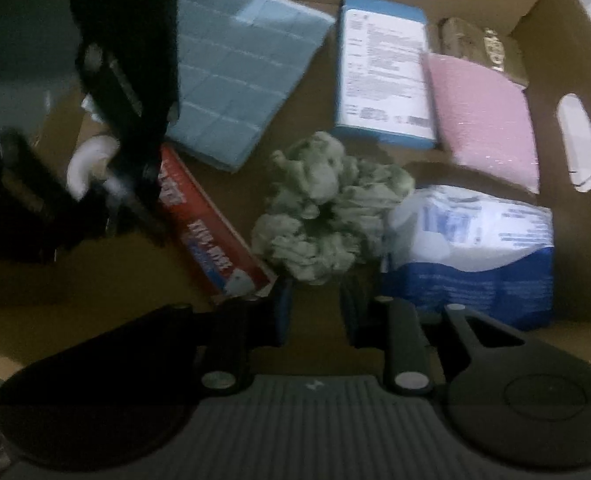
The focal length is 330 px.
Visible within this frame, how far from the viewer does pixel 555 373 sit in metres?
0.049

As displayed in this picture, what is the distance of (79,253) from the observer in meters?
0.185

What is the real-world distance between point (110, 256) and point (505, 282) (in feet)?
0.815

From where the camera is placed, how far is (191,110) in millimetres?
184

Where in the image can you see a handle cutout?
[578, 142]

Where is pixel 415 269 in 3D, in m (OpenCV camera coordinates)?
(0.063, 0.016, 0.163)

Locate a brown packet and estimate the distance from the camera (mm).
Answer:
(482, 44), 207 mm

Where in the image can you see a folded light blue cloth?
(240, 66)

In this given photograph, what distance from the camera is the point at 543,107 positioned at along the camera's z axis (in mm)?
198

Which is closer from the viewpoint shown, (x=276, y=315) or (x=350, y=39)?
(x=276, y=315)

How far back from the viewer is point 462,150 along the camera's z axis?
173 mm

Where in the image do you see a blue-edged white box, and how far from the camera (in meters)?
(383, 70), 0.194 meters

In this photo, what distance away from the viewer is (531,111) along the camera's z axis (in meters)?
0.212

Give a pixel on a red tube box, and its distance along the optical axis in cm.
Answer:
(209, 228), 17.0 cm

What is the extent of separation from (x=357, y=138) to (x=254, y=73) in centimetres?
7.9

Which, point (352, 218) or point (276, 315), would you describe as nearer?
point (276, 315)

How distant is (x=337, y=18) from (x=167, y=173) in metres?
0.179

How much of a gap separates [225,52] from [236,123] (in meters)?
0.059

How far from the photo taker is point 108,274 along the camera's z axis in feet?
0.610

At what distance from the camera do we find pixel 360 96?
0.618 ft

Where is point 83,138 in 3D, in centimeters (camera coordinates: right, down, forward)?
(-15.5, -6.9, 19.0)

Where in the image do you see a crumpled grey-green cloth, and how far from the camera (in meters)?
(324,211), 0.163 meters

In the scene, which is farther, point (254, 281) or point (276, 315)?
point (254, 281)
